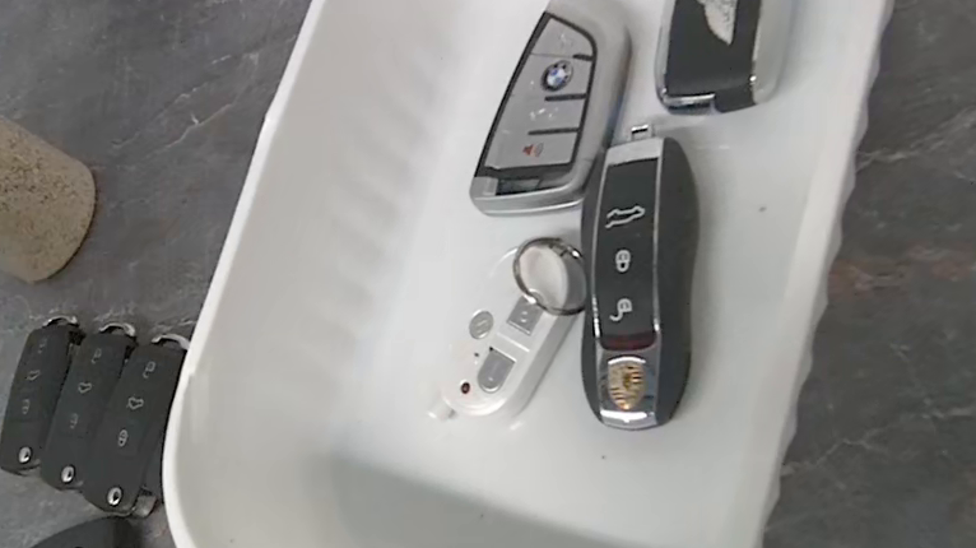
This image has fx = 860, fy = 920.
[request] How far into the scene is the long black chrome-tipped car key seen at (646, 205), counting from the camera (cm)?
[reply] It's roughly 23.6 cm from the lens.
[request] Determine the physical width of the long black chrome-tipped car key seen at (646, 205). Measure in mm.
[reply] 26 mm wide.
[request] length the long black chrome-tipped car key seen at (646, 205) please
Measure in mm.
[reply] Somewhere around 81 mm.
